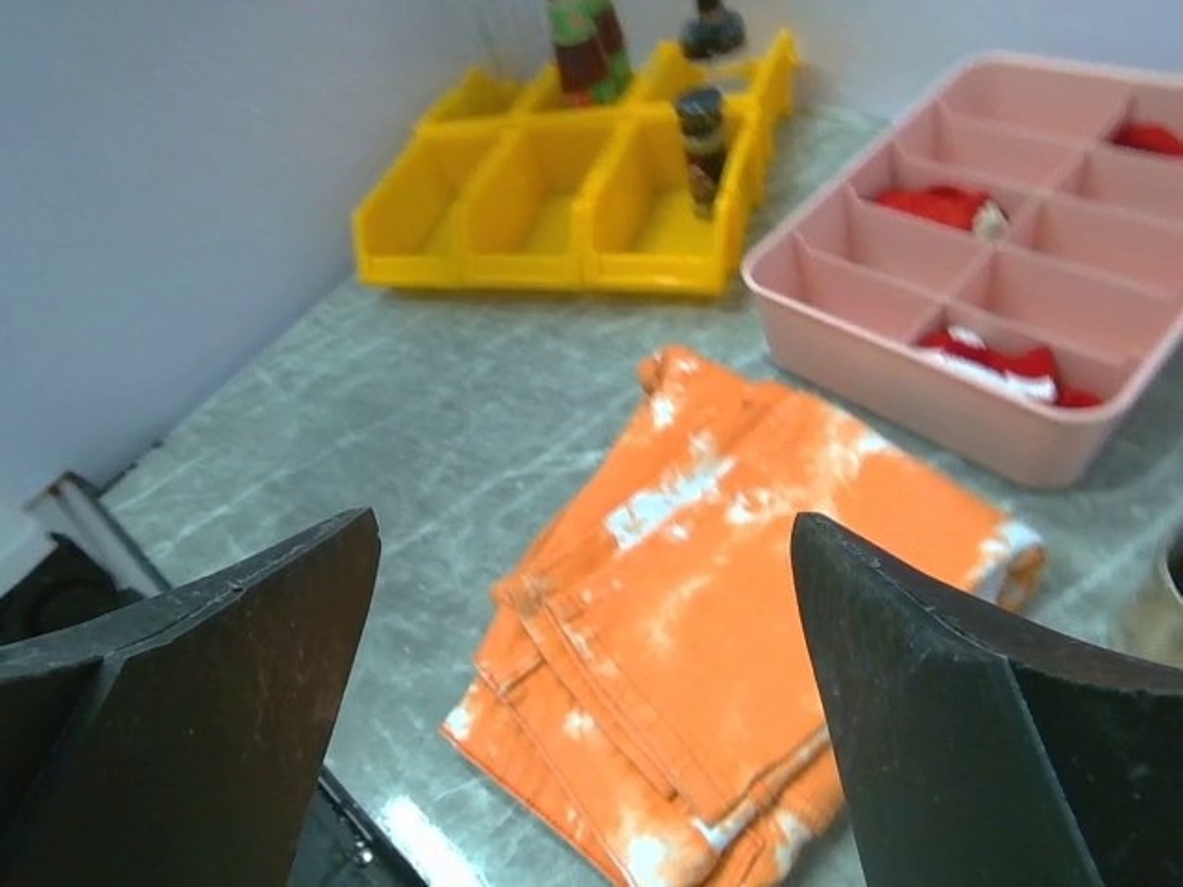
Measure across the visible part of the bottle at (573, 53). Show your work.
Actual size ≈ 4.5 cm
Opposite edges: (556, 59), (602, 44)
Size in pixels = √((602 − 556)² + (59 − 44)²) = 48 px
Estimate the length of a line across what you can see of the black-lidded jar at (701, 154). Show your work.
Actual size ≈ 10.9 cm
Opposite edges: (698, 87), (705, 216)
Size in pixels = √((705 − 698)² + (216 − 87)²) = 129 px
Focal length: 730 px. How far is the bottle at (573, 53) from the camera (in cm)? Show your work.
Distance from the camera = focal length × actual size ÷ size in pixels = 730 × 4.5 ÷ 48 = 68.4 cm
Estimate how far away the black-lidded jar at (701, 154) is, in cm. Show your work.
Distance from the camera = focal length × actual size ÷ size in pixels = 730 × 10.9 ÷ 129 = 61.7 cm
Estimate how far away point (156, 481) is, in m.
0.649
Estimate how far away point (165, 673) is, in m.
0.081
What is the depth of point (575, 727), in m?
0.383
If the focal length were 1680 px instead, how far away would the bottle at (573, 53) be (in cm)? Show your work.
Distance from the camera = focal length × actual size ÷ size in pixels = 1680 × 4.5 ÷ 48 = 157.5 cm
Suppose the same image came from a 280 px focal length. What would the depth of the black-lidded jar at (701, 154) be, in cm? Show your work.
Distance from the camera = focal length × actual size ÷ size in pixels = 280 × 10.9 ÷ 129 = 23.7 cm
